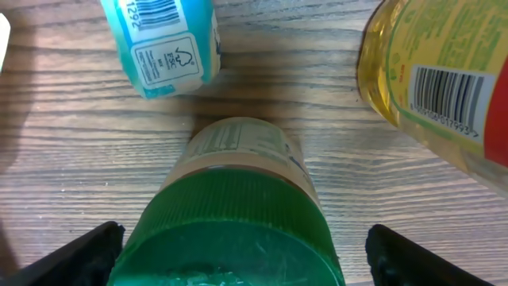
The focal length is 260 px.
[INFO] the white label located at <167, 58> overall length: 2 centimeters
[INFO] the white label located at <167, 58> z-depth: 8 centimeters
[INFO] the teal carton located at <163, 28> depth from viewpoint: 7 centimeters
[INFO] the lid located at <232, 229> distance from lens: 6 centimeters
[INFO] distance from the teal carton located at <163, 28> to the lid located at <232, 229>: 6 centimeters
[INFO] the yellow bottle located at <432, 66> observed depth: 7 centimeters
